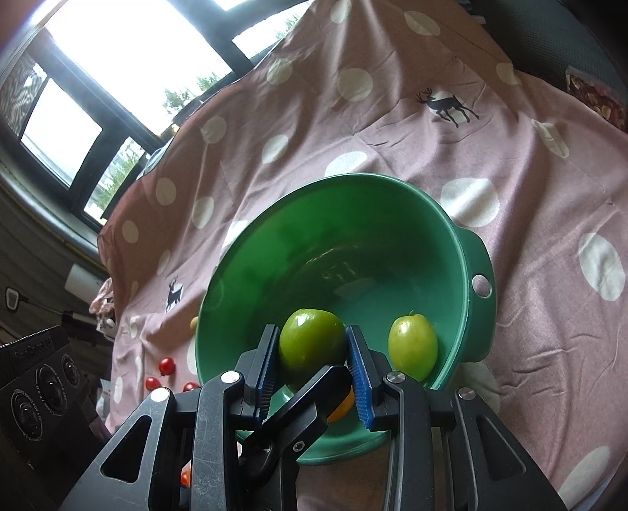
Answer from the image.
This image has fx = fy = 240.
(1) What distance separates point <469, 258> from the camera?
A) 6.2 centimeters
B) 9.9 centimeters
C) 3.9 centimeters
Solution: B
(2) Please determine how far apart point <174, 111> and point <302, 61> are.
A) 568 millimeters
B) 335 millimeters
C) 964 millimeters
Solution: C
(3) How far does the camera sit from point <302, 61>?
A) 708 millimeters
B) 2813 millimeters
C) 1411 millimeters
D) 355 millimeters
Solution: D
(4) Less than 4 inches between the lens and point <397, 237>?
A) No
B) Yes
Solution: A
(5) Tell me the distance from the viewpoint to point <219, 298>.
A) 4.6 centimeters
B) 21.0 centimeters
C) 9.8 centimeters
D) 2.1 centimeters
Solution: B
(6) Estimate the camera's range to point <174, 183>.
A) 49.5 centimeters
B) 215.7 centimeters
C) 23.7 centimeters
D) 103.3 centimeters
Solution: A
